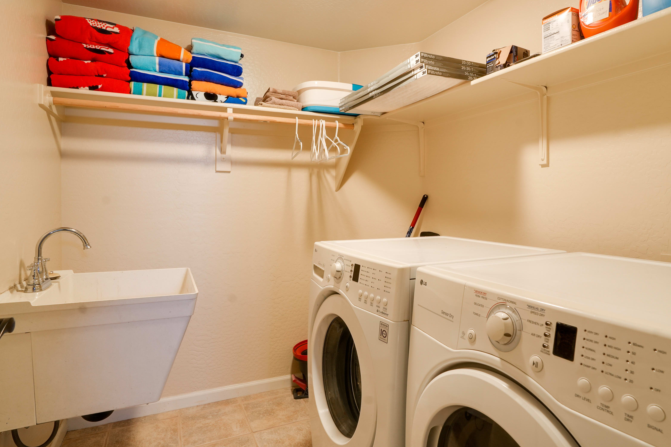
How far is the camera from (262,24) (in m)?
2.14

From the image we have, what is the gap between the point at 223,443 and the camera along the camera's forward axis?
6.24 ft

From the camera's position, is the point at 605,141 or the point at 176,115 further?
the point at 176,115

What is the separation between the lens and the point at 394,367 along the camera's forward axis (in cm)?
101

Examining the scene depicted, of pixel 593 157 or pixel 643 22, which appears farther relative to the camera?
pixel 593 157

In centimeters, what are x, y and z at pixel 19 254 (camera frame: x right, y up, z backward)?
(-118, -11, -148)

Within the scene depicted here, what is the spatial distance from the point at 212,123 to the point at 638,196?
6.81 feet

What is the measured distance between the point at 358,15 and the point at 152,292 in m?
1.80

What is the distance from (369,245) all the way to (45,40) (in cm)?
173

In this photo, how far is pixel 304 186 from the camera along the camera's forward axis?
240 centimetres

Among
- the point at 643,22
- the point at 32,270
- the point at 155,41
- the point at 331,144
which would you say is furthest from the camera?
the point at 331,144

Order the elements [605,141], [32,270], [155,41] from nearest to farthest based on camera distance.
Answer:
1. [605,141]
2. [32,270]
3. [155,41]

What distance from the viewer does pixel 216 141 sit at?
7.21 feet

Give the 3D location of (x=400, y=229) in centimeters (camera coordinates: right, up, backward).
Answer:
(45, -3, -250)

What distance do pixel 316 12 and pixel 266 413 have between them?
2.24 meters

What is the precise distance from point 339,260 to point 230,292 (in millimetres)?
1216

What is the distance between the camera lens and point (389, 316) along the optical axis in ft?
3.34

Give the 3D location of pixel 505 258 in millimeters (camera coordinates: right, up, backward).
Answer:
(558, -113, -1171)

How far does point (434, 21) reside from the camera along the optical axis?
2.04 m

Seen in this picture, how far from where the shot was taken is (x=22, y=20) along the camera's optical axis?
145 cm

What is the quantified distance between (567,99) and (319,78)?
1.60 metres

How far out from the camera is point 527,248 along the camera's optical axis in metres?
1.36

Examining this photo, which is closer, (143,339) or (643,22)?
(643,22)
